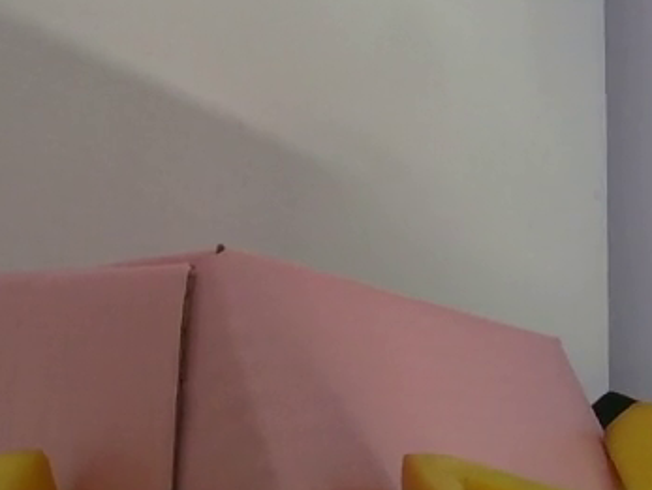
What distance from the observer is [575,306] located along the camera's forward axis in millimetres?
604

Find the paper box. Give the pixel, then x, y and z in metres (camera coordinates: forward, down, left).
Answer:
(262, 404), at (0.089, 0.019, 0.008)

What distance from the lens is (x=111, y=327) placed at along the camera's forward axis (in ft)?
0.32

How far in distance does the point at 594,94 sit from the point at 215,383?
25.92 inches

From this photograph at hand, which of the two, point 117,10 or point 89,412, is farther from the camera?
point 117,10

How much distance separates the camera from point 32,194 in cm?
18.2

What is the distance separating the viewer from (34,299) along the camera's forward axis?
0.11m

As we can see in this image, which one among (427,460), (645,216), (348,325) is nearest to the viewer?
(427,460)

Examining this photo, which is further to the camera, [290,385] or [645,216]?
[645,216]

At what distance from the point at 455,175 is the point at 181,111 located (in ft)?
0.71

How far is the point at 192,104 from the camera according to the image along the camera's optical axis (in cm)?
23.6

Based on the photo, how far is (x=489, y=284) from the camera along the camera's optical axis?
1.478 ft

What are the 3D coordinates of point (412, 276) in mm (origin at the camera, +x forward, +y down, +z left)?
(366, 15, -41)

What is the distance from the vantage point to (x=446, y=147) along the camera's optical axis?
404 mm

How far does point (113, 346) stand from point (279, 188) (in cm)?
18.3

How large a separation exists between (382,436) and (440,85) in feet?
1.04

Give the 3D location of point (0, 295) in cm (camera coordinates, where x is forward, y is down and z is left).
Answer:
(11.2, 0.8, 5.2)

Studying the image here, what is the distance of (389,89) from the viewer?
353 millimetres
